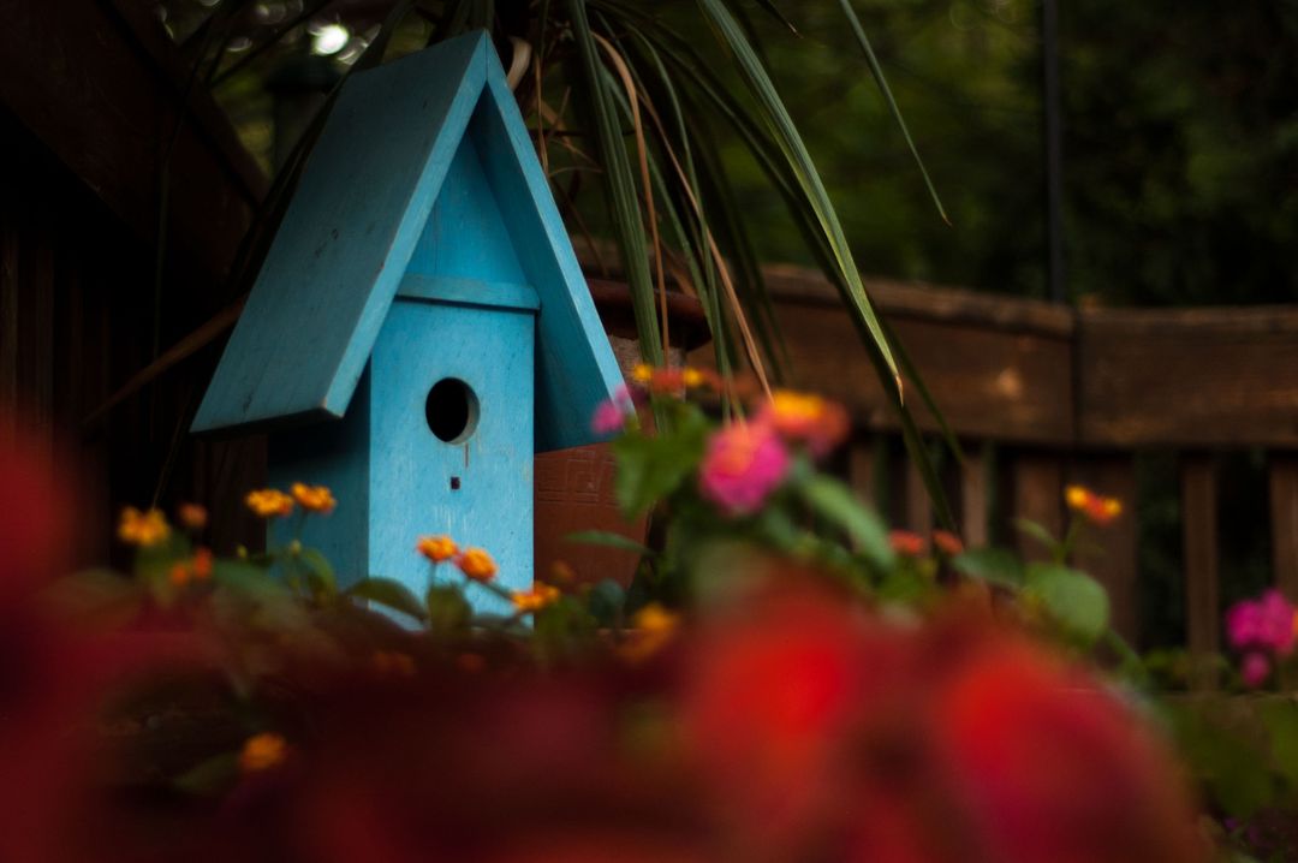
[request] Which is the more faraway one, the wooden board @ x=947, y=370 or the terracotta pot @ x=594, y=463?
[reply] wooden board
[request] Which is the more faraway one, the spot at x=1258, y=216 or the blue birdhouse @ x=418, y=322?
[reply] spot at x=1258, y=216
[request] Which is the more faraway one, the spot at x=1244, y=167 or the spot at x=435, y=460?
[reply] spot at x=1244, y=167
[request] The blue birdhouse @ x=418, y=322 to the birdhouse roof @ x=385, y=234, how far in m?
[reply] 0.07
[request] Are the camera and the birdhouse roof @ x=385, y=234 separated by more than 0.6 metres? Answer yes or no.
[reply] Yes
